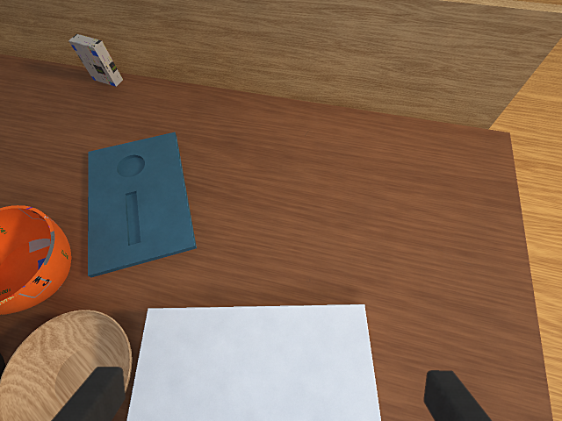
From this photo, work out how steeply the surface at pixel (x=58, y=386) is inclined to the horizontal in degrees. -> About 3 deg.
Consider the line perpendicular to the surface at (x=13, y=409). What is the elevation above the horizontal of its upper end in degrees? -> About 42 deg.
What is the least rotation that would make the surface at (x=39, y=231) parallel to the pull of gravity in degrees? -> About 25 deg.
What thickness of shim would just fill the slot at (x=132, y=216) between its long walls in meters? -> About 0.016 m.
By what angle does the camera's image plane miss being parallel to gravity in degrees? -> About 61 deg.
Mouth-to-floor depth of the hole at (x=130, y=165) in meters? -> About 0.006 m.
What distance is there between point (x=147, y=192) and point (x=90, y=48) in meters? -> About 0.271 m.
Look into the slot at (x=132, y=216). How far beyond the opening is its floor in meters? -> About 0.005 m.
